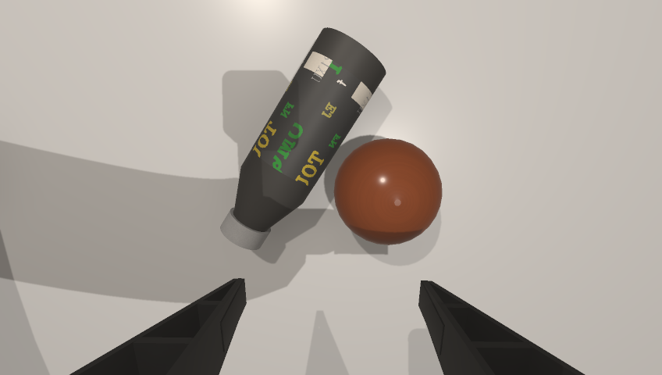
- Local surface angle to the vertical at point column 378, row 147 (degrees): 26°
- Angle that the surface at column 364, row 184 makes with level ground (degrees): 36°
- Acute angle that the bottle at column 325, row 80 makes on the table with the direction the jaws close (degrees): 58°
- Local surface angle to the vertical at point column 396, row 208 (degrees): 82°
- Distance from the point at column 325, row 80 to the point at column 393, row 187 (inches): 3 in
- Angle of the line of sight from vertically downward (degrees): 9°
